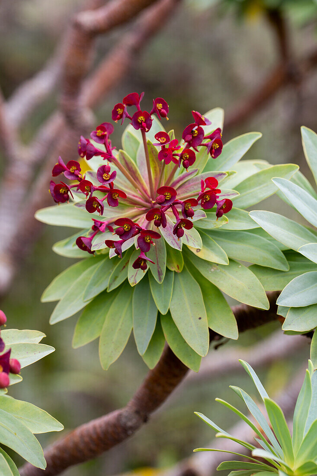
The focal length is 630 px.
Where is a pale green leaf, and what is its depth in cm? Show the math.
Location: (190, 312)
Edge pixels: (180, 272), (200, 355)
Size in pixels = √((200 - 180)² + (355 - 272)²) = 85 px
Actual size ≈ 5.6 cm
Depth = focal length · actual size / size in pixels = 630 · 5.6 / 85 = 41.5 cm
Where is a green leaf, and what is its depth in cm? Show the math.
Location: (116, 327)
Edge pixels: (104, 369), (127, 283)
Size in pixels = √((127 - 104)² + (369 - 283)²) = 89 px
Actual size ≈ 6.2 cm
Depth = focal length · actual size / size in pixels = 630 · 6.2 / 89 = 43.9 cm
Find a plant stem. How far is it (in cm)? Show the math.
Location: (148, 165)
Edge pixels: (142, 129), (153, 199)
Size in pixels = √((153 - 142)² + (199 - 129)²) = 71 px
Actual size ≈ 4.9 cm
Depth = focal length · actual size / size in pixels = 630 · 4.9 / 71 = 43.5 cm
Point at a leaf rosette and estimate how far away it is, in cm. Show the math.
Location: (161, 236)
Edge pixels: (106, 367), (214, 108)
Size in pixels = √((214 - 106)² + (367 - 108)²) = 281 px
Actual size ≈ 19.3 cm
Depth = focal length · actual size / size in pixels = 630 · 19.3 / 281 = 43.3 cm
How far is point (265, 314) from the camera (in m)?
0.456
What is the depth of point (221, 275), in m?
0.422
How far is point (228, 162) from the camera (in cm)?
46.4
